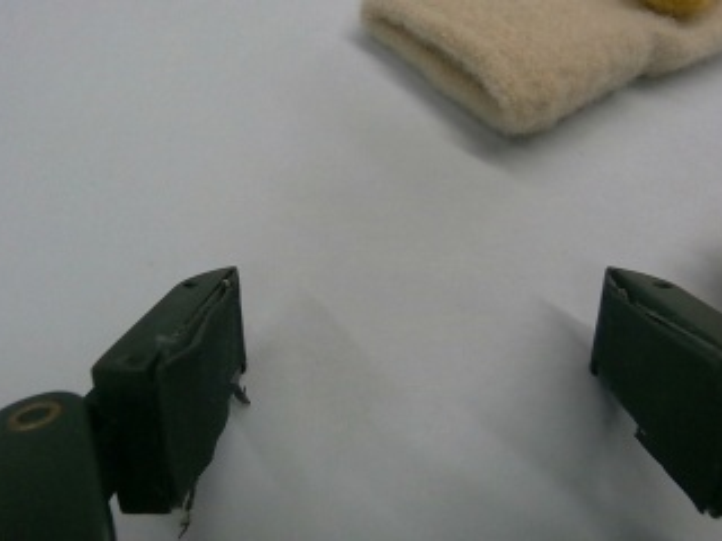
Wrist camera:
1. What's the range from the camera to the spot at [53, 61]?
Looks like 0.161 meters.
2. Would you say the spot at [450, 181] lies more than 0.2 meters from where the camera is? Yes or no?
no
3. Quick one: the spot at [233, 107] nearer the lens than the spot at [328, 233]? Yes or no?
no
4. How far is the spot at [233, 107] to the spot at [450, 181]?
That's roughly 0.069 meters.
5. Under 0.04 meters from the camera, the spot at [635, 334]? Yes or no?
no
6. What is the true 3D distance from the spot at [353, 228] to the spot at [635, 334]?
Roughly 0.070 meters in a straight line.
